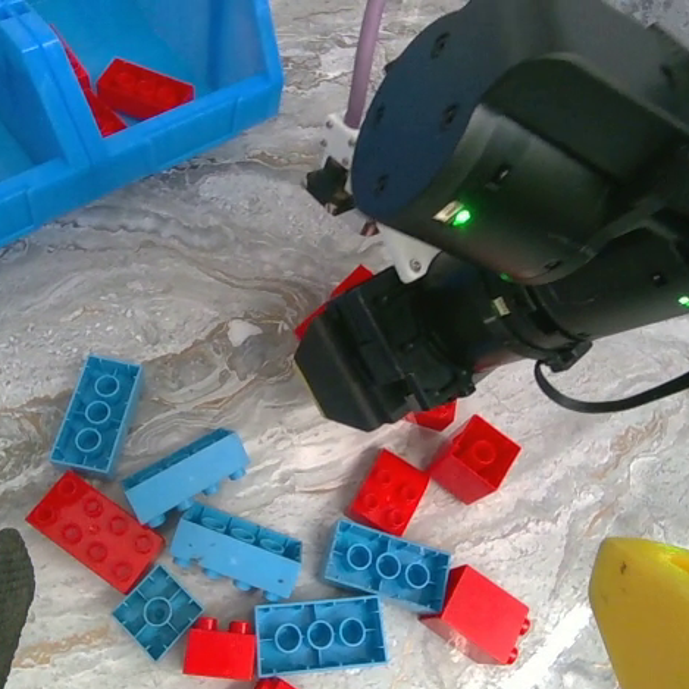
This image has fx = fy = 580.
The gripper's vertical error to the bright blue plastic bin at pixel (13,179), expressed in its own frame, is 20 mm up.
To bring the tool in line with the bright blue plastic bin, nudge it left.
The outlying blue brick at pixel (382,564) lies roughly 234 mm from the fingertips.
Looking down the gripper's axis, the fingertips are behind the bright blue plastic bin by 269 mm.
The displacement from the fingertips to the light blue plastic brick at pixel (323,635) in the end-effector frame is 11 mm to the right, 179 mm down and 129 mm forward.
